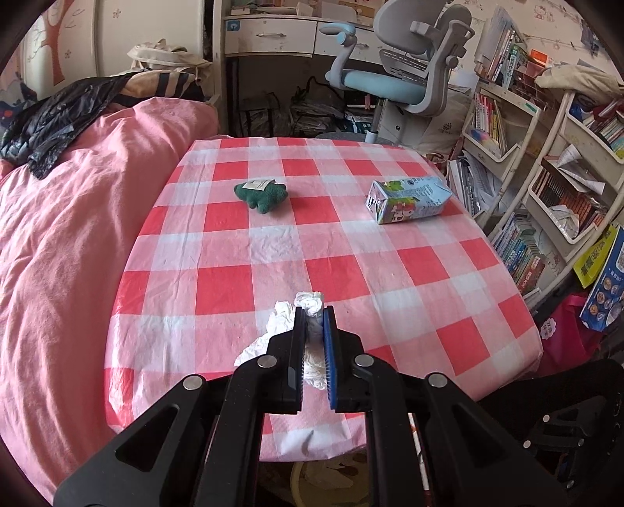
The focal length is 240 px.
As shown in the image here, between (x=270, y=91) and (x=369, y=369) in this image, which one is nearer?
(x=369, y=369)

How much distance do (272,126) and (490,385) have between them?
1.466 metres

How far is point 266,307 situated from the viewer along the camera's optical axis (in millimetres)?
212

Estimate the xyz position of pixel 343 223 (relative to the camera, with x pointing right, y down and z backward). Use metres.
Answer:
(0.041, -0.038, -0.299)

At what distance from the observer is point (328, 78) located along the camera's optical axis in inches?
27.94

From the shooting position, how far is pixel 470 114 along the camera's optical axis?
0.710 m

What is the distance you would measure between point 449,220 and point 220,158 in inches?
15.50

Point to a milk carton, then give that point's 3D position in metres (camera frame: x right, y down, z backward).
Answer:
(408, 199), at (0.127, -0.070, -0.289)

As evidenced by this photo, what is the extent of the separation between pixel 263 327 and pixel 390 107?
128.9 cm

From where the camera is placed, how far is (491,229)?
76.3 cm

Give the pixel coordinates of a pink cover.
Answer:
(59, 253)

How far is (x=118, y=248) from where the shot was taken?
219 mm

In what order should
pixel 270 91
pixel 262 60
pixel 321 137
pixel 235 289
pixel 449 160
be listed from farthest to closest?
pixel 270 91 → pixel 262 60 → pixel 321 137 → pixel 449 160 → pixel 235 289

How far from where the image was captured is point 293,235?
0.276 metres

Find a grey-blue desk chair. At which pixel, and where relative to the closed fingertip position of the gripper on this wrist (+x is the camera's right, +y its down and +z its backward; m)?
(398, 77), offset (0.295, -0.626, -0.478)

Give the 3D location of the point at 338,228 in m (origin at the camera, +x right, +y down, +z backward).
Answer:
(0.034, -0.031, -0.291)

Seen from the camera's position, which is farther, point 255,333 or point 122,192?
point 122,192

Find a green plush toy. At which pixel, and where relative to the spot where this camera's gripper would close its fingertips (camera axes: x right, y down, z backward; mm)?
[262, 194], offset (-58, -107, -154)

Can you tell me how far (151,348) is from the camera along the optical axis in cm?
16.3

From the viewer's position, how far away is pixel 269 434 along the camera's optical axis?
137mm

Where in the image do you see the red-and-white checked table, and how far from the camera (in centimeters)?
[351, 253], 26.7 centimeters

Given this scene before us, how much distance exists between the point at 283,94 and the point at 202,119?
115.7 centimetres

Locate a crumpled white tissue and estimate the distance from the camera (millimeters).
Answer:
(281, 324), 137 millimeters
